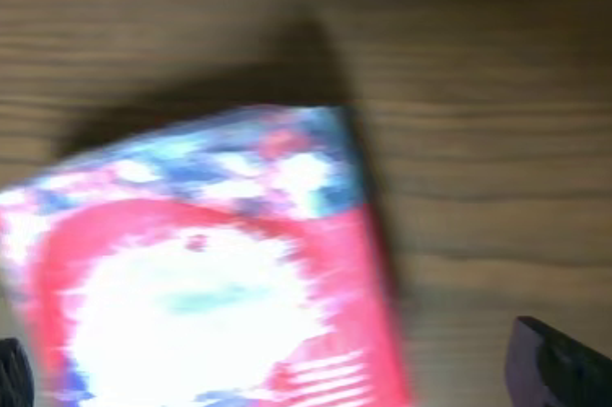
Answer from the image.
Input: If the gripper moves 2 inches in the direction it points, is it still short of the red-purple packet at <187, 254>, or not?
(A) No
(B) Yes
Output: B
Input: Is the red-purple packet at <187, 254> right of the gripper or left of it?
(A) right
(B) left
Output: B
